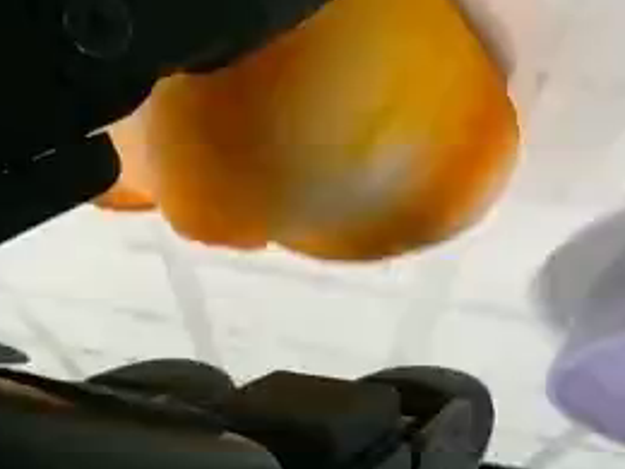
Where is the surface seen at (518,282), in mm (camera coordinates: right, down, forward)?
(59, 14, 274)

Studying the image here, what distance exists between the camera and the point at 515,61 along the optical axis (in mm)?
175

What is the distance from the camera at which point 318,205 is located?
0.155 m

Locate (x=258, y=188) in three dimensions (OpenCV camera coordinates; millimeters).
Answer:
(-9, -7, 153)

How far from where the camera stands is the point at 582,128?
0.192 m

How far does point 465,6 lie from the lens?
164mm

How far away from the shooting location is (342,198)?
15.5 cm

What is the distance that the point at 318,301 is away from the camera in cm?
32.4

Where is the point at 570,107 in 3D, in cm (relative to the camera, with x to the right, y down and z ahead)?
(5.1, -2.5, 18.5)

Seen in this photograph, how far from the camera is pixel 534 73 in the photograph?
17.8 cm

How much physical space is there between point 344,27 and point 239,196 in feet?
0.106

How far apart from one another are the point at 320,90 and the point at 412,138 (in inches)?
0.70

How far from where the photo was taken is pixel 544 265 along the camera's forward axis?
0.259 meters

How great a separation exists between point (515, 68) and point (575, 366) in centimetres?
12.5

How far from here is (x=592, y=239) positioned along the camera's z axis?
23.8 centimetres
